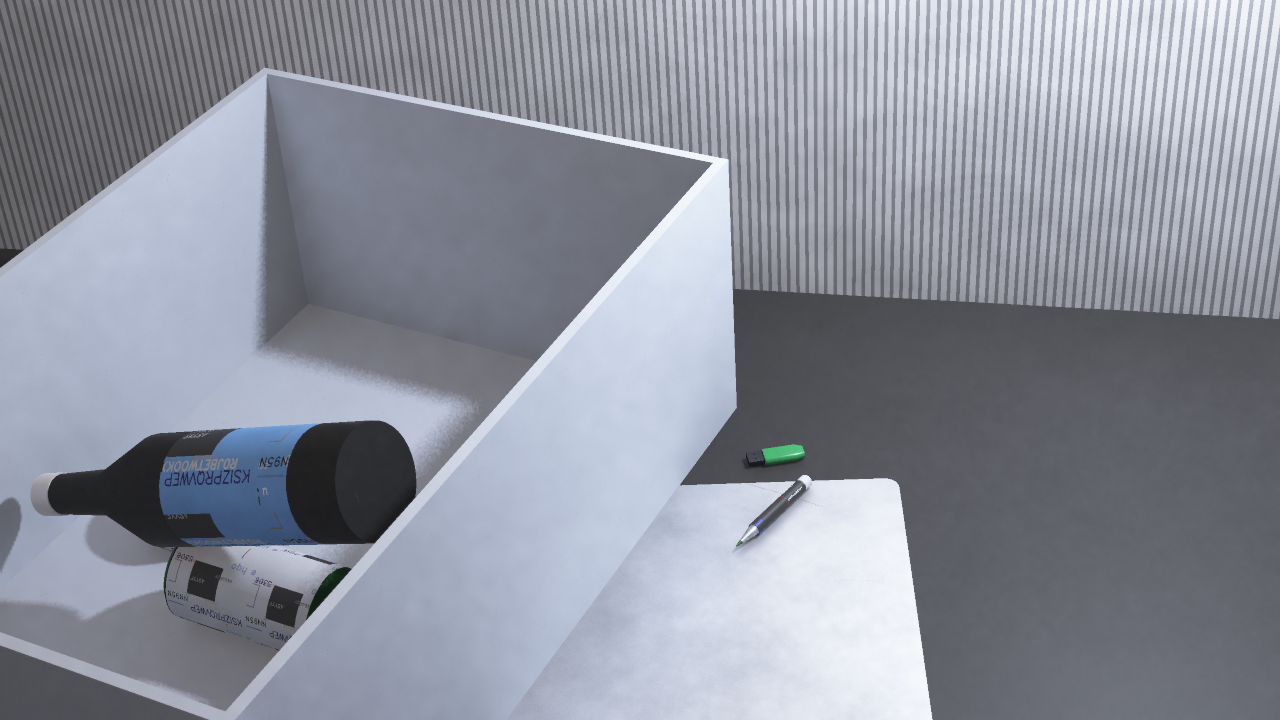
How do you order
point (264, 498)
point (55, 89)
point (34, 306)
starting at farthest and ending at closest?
point (55, 89) > point (34, 306) > point (264, 498)

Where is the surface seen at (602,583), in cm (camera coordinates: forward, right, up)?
(140.2, -2.6, -15.4)

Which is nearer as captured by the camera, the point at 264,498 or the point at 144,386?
the point at 264,498

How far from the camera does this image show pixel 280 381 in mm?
1623

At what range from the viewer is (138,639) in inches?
54.54

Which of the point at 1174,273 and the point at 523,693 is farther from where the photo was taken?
the point at 1174,273

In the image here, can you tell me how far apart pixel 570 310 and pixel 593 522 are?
26.1 cm

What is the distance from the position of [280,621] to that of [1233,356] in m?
0.765

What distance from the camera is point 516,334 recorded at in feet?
5.314

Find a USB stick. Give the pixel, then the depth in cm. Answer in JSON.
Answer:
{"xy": [775, 455], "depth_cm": 150.3}

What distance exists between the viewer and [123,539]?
4.832 feet

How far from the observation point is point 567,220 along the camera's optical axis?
60.16 inches

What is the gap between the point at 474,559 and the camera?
121.6 cm

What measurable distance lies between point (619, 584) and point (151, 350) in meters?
0.409

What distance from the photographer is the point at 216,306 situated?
1.594 m

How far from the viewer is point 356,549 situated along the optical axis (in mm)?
1449

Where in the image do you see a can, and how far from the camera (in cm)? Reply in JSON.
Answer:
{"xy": [249, 589], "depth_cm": 133.4}

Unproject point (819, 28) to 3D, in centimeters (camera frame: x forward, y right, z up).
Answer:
(164.1, 14.5, 26.8)

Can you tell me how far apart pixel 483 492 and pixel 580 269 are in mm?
377
